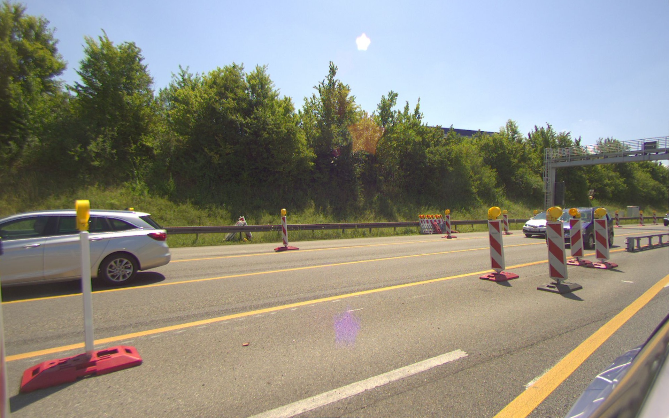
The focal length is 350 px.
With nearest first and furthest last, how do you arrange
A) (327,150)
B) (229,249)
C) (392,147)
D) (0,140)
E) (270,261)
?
(270,261) < (229,249) < (0,140) < (327,150) < (392,147)

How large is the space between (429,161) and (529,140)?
21.9 metres

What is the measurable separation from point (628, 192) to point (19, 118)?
253 feet

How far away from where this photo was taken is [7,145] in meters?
18.8

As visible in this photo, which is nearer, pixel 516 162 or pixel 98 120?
pixel 98 120

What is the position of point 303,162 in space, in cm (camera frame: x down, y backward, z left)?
(-291, -2482, 193)

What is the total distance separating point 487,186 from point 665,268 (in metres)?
29.3

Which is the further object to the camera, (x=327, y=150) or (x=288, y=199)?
(x=327, y=150)

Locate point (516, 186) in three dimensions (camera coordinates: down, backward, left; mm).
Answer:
(-2121, -40372, -21824)

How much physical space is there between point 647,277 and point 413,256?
546 cm

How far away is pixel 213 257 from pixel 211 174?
12.3 m

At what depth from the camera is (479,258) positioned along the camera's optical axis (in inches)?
407

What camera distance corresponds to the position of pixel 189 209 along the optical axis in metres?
18.9

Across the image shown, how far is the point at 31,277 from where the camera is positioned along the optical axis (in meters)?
6.07

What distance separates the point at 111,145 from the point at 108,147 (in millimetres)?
798

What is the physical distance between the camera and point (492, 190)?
37.0m

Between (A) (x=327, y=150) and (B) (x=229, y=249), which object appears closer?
(B) (x=229, y=249)

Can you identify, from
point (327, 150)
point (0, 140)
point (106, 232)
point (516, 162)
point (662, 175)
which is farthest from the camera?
point (662, 175)

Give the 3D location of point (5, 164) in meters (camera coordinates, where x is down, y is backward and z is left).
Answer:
(-1.96, -17.45, 16.39)

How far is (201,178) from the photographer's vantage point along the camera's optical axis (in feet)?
73.5

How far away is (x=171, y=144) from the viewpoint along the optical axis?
23.4m

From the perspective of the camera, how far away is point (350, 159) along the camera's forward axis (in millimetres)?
26191

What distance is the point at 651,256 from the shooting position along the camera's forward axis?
10837 mm
